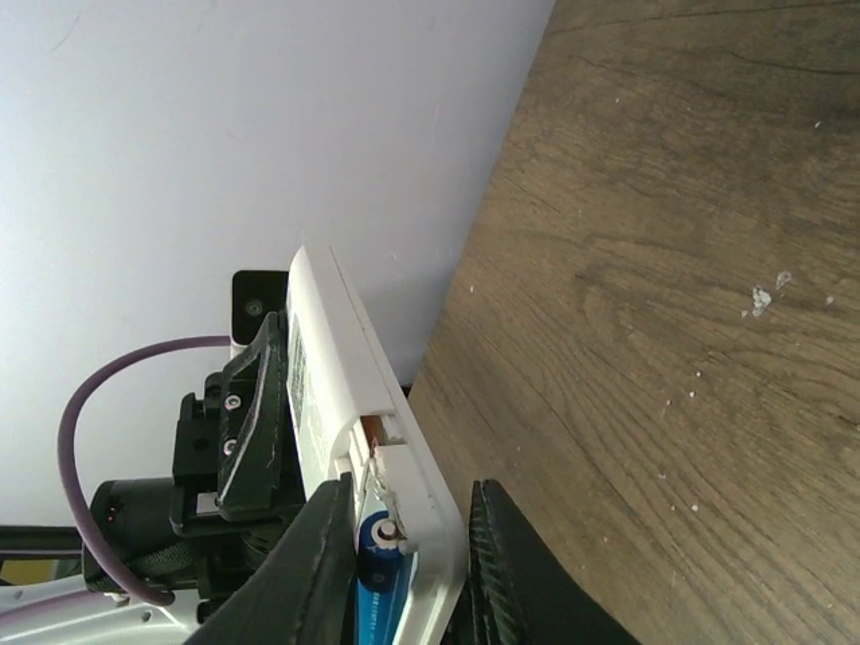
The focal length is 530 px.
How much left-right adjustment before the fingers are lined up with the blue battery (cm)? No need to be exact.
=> Looks like 1 cm to the left.
